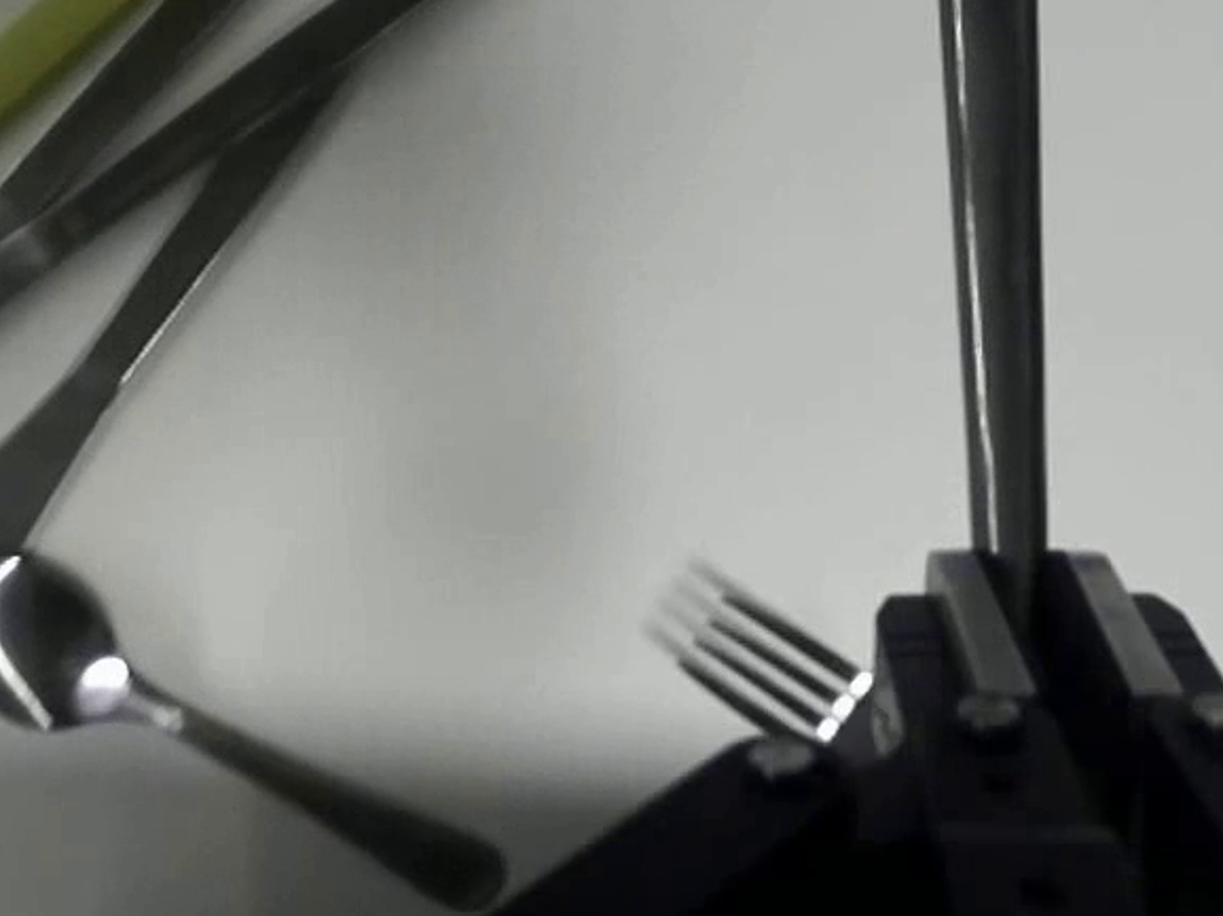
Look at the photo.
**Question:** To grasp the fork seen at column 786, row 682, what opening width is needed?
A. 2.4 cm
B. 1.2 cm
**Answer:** A

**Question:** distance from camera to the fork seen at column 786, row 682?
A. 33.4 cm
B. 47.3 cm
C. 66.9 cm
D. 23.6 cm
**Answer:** A

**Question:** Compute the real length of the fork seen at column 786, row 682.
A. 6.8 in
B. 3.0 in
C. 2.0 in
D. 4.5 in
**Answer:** C

